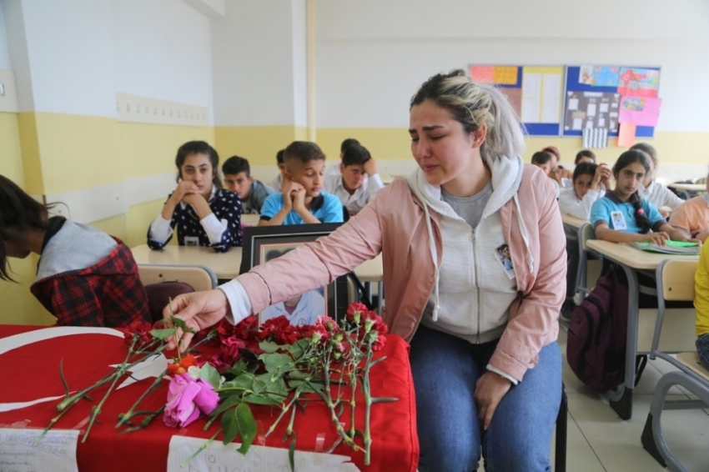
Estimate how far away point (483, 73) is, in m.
5.734
